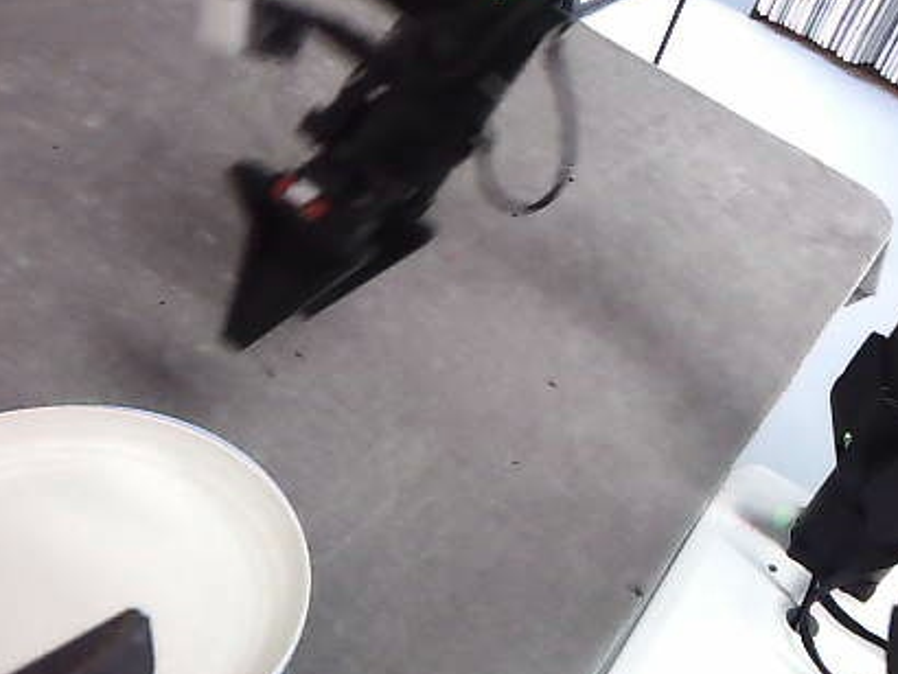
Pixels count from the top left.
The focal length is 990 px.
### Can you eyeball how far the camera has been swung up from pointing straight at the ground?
about 49°

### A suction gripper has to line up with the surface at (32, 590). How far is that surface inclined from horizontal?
about 3°

